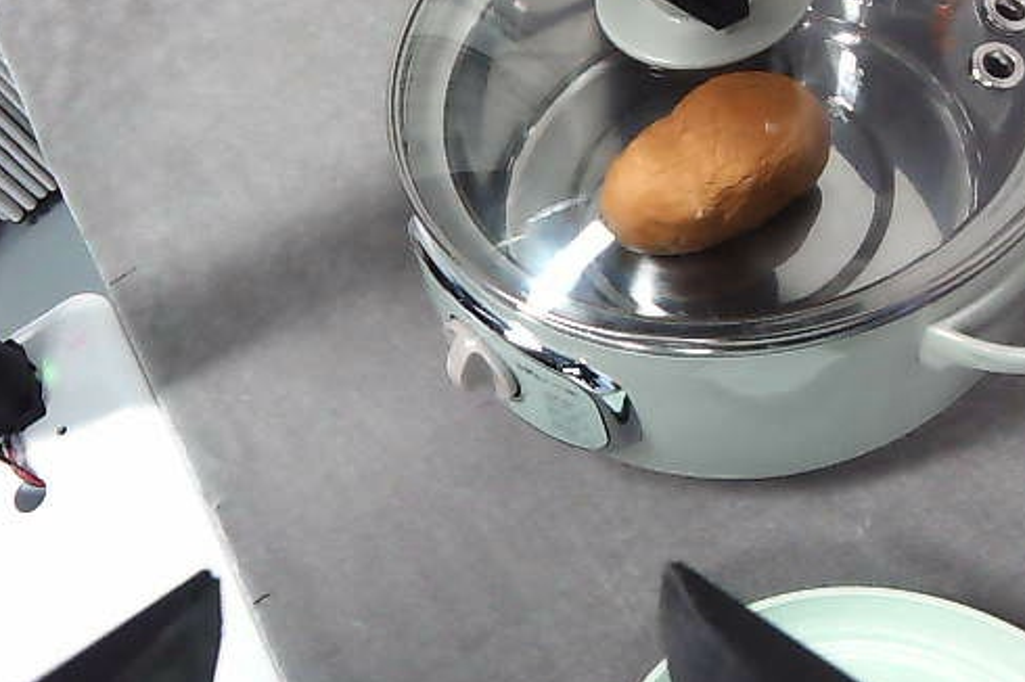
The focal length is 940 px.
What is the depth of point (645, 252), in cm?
40.1
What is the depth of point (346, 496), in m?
0.455
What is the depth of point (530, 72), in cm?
43.3
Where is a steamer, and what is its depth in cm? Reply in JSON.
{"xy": [735, 375], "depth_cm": 29.9}
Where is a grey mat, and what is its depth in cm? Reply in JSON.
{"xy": [381, 498], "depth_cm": 44.9}
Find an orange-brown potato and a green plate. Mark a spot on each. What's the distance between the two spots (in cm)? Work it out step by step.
Orange-brown potato: at (712, 157), depth ≈ 36.1 cm
Green plate: at (984, 680), depth ≈ 34.1 cm
Difference across the image ≈ 21.3 cm
Depth difference = 36.1 − 34.1 = 2.0 cm
Total distance = √(difference across the image² + depth difference²) = √(21.3² + 2.0²) = 21.4 cm
